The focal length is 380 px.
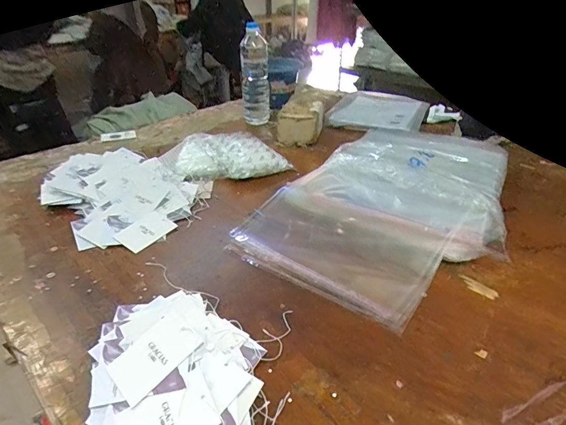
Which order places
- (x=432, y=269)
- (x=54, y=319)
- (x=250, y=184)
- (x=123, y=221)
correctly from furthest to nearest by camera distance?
(x=250, y=184) > (x=123, y=221) > (x=432, y=269) > (x=54, y=319)

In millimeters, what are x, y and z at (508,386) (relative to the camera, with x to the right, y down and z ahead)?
(241, 186, 403)

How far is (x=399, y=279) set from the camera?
550 millimetres

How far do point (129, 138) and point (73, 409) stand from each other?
2.602ft

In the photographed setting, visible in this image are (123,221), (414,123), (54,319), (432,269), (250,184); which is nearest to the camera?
(54,319)

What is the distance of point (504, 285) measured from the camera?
533 mm

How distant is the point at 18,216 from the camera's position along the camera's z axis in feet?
2.29

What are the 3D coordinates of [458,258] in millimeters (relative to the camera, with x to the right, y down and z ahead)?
(263, 69, 563)

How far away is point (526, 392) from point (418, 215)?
0.34 m

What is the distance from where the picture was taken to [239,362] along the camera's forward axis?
1.313 ft

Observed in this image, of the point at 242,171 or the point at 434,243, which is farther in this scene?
the point at 242,171

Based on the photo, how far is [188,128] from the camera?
44.11 inches

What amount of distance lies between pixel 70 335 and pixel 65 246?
202mm

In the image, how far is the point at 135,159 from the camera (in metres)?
0.79

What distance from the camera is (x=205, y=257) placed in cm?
58.7

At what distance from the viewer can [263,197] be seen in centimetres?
75.0

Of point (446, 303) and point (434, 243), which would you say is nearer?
point (446, 303)

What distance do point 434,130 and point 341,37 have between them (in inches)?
65.88

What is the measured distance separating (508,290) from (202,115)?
96.4cm

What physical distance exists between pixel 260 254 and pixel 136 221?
0.24 metres

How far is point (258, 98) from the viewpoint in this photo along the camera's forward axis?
1058mm

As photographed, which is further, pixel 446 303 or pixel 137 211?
pixel 137 211

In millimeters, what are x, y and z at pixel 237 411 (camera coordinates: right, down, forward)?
(-44, 193, 365)
